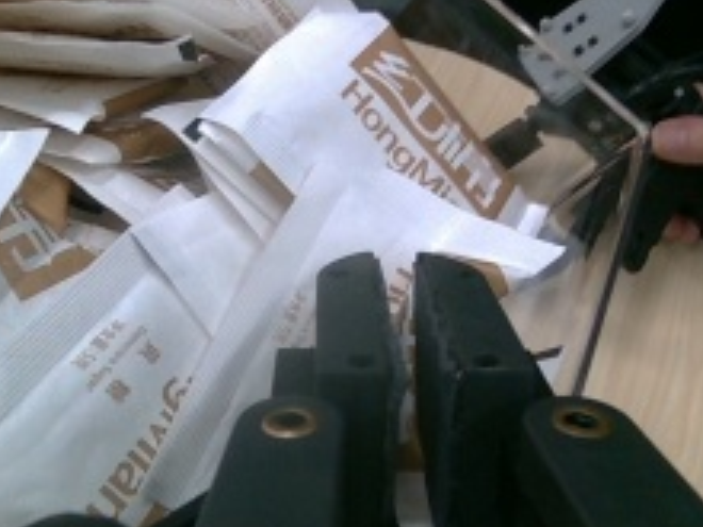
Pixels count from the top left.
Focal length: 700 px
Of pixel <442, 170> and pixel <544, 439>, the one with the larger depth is pixel <442, 170>.
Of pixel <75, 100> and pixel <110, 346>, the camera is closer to pixel <110, 346>.
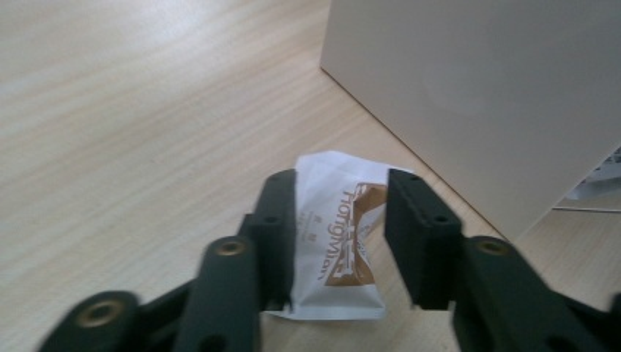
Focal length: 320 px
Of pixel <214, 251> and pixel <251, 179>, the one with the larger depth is pixel <251, 179>.
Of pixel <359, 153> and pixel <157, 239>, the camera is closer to pixel <157, 239>.
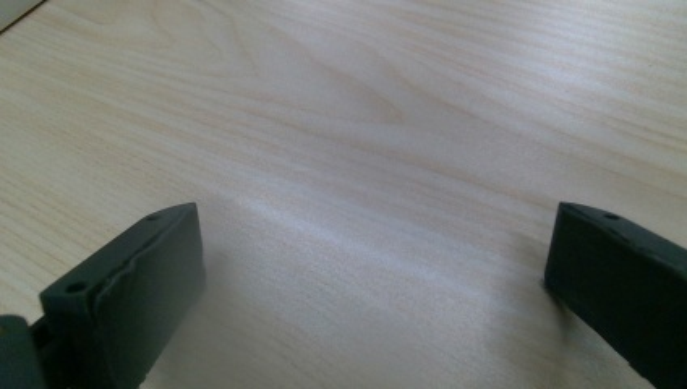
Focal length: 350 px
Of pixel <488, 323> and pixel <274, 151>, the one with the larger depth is pixel <274, 151>.
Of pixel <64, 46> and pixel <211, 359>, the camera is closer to pixel <211, 359>.
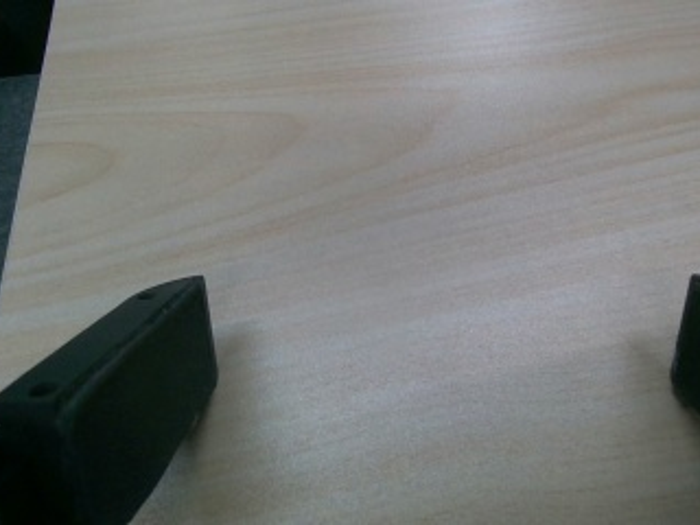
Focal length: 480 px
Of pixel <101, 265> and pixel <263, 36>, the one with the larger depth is pixel <263, 36>.
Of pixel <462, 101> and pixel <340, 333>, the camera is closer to pixel <340, 333>.
